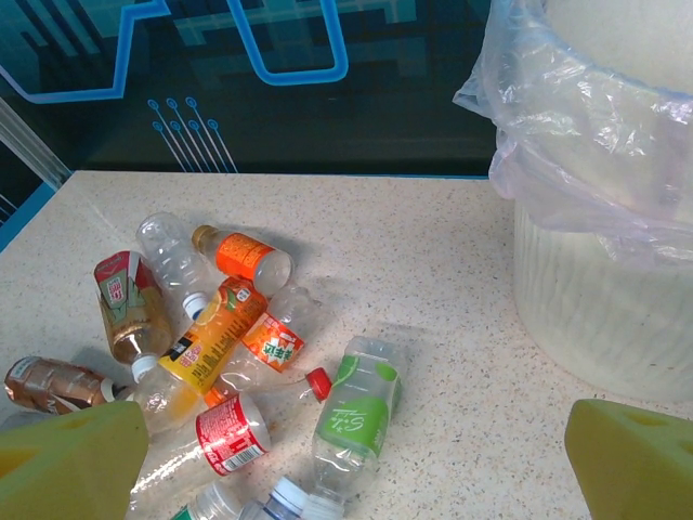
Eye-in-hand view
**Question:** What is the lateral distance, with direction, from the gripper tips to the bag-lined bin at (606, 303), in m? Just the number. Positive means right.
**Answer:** +0.166

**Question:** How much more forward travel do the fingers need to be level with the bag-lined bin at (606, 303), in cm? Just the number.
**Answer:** 16.6

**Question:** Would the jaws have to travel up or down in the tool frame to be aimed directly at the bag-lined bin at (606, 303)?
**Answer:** down

